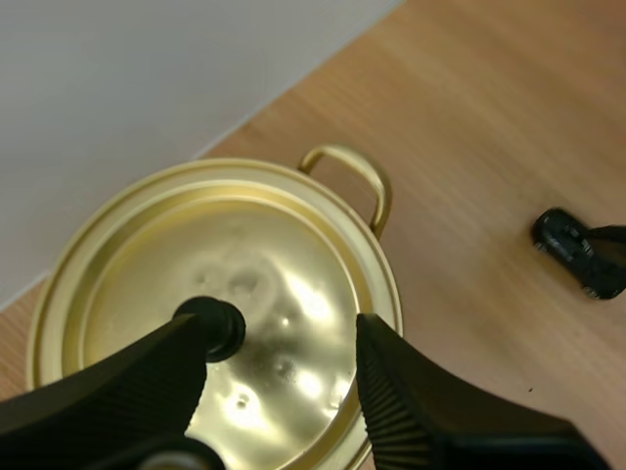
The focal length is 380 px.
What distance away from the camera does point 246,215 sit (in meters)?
0.185

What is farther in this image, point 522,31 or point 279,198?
point 522,31

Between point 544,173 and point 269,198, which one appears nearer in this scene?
point 269,198

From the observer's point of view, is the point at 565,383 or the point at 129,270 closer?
the point at 129,270

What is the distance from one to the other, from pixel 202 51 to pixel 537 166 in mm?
237

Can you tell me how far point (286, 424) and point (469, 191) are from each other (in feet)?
0.633

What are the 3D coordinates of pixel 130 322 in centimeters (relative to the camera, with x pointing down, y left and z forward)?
(4.1, 8.9, 17.7)

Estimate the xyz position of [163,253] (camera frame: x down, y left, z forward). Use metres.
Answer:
(0.009, 0.075, 0.183)

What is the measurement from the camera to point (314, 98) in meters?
0.285

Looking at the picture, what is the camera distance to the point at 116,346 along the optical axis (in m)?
0.174

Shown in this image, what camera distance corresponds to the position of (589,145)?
10.90 inches

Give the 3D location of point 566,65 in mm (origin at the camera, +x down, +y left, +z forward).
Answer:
(-133, -194, 296)

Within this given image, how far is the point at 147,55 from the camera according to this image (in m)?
0.190

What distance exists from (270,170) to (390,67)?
0.543 ft

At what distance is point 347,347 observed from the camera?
172 mm

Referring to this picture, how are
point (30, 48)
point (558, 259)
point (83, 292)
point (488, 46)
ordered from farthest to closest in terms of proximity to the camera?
point (488, 46)
point (558, 259)
point (83, 292)
point (30, 48)

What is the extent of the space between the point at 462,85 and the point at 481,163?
0.215 feet

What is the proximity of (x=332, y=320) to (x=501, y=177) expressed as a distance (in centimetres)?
17.5

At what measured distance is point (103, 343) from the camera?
175 millimetres

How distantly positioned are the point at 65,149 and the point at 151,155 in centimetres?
5.7

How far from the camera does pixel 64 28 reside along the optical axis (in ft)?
0.501

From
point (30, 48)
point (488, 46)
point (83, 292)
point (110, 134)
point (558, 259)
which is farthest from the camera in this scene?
point (488, 46)

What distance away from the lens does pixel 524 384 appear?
23.2 centimetres
